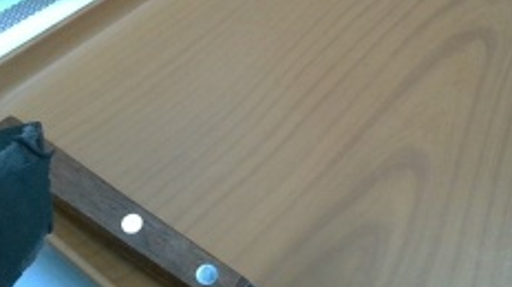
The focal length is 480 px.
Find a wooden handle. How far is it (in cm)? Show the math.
Location: (148, 239)
Edges: (122, 249), (148, 213)
Apparent size = √((148 − 122)² + (249 − 213)²) = 44 px
Actual size ≈ 1.3 cm
Distance from the camera = focal length × actual size / apparent size = 480 × 1.3 / 44 = 14.2 cm
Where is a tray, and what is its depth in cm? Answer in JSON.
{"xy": [303, 87], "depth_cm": 20.5}
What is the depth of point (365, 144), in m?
0.190
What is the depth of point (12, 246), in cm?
7.3
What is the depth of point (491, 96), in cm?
21.7
